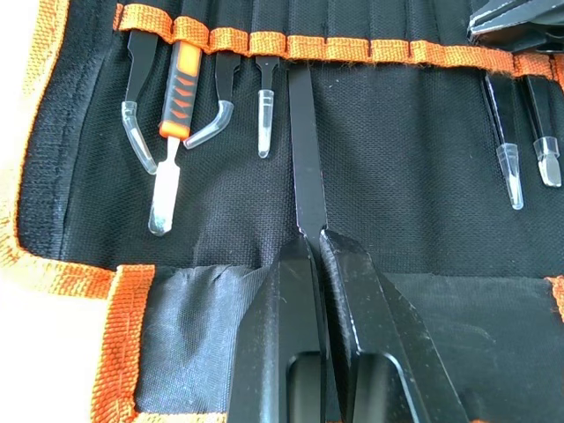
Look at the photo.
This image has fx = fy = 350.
| the black tweezer at column 305, row 159 to the spot at pixel column 63, row 169 straight line | 7 cm |
| less depth (the black tweezer at column 305, row 159 vs the spot at pixel column 74, row 312) | the spot at pixel column 74, row 312 |
| the spot at pixel column 387, row 343 distance to camera | 6 cm |
| the spot at pixel column 231, row 52 z distance from camera | 13 cm |
| measured depth of the spot at pixel column 177, row 13 | 13 cm |
| the spot at pixel column 369, row 141 z distance from camera | 12 cm |
| distance from camera to the spot at pixel column 374, row 248 | 11 cm |
| the spot at pixel column 63, row 169 camera depth | 10 cm |
